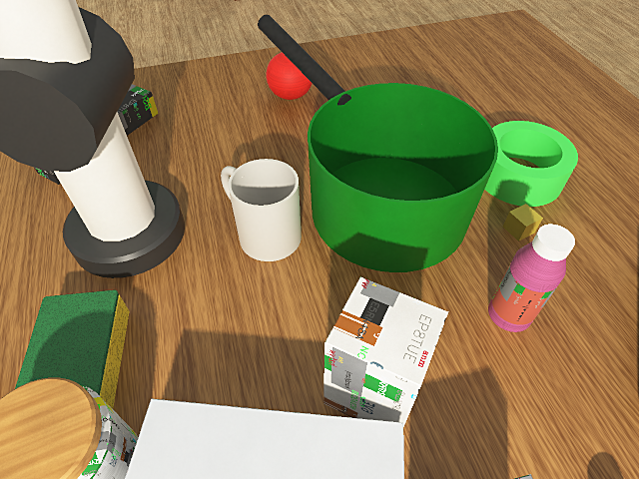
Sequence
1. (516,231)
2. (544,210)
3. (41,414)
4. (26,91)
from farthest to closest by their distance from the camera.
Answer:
(544,210)
(516,231)
(26,91)
(41,414)

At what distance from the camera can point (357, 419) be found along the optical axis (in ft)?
1.13

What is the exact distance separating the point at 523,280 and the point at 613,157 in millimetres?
355

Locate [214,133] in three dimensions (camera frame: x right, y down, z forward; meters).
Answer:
(-0.154, -0.156, 0.680)

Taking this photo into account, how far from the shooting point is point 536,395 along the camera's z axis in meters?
0.43

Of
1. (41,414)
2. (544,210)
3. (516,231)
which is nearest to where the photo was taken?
(41,414)

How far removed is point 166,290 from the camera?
0.51 metres

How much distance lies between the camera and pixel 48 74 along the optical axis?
0.34 meters

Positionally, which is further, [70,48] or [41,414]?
[70,48]

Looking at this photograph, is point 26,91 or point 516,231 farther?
point 516,231

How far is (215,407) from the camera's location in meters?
0.35

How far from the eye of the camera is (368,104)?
571 millimetres

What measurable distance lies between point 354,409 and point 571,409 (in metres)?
0.20

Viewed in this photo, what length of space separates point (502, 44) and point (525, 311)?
599 millimetres

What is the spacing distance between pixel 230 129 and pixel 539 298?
47.6 cm

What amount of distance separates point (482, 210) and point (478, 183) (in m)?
0.14

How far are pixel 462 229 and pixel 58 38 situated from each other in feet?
1.34

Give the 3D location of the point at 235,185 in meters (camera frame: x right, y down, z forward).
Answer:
(-0.091, -0.059, 0.500)

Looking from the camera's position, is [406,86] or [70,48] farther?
[406,86]

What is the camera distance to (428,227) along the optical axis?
46.1cm

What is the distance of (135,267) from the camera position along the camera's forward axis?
505 millimetres

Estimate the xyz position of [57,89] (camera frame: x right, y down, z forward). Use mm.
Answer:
(-193, -111, 342)

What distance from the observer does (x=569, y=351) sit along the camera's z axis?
1.505 ft
